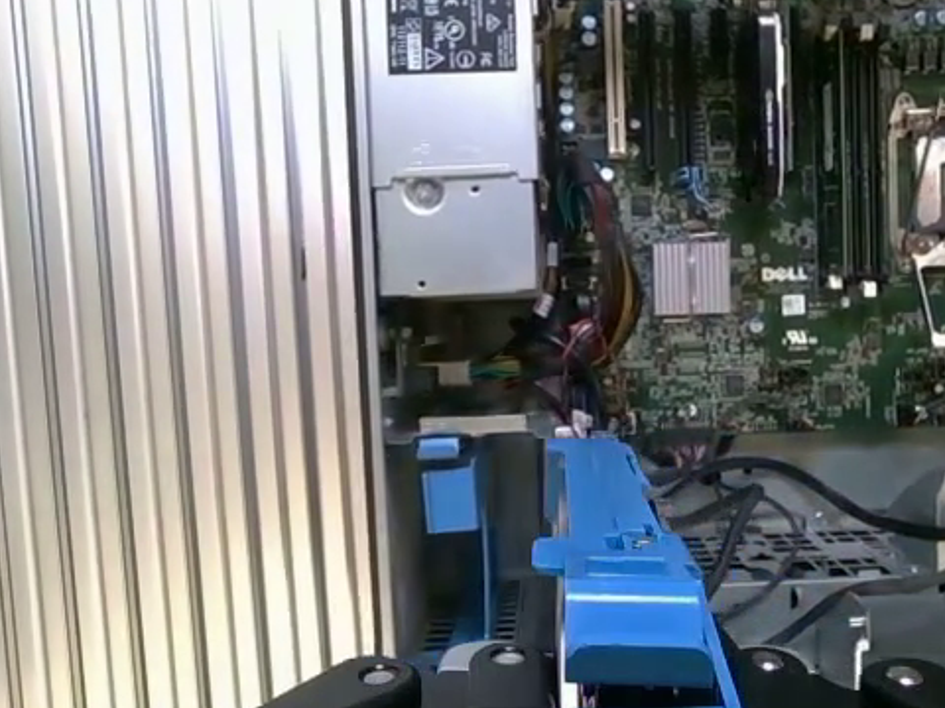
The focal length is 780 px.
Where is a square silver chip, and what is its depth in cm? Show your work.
Position in the image: (690, 266)
Opposite edges: (690, 239), (693, 316)
Apparent size = √((693 - 690)² + (316 - 239)²) = 77 px
True size ≈ 4.4 cm
Distance from the camera = focal length × true size / apparent size = 780 × 4.4 / 77 = 44.6 cm
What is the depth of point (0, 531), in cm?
50.6
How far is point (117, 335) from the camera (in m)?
0.49
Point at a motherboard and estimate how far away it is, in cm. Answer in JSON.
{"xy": [843, 128], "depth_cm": 45.0}
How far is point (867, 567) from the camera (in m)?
0.40
